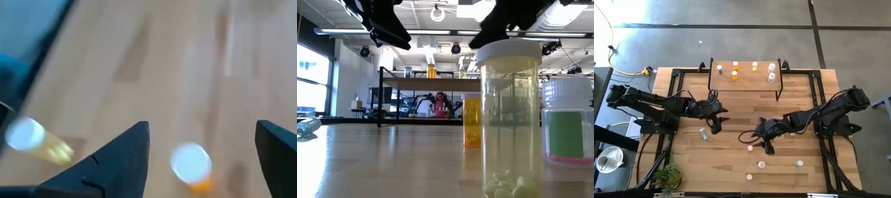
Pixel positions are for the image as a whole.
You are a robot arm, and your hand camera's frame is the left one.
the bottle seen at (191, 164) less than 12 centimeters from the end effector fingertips Yes
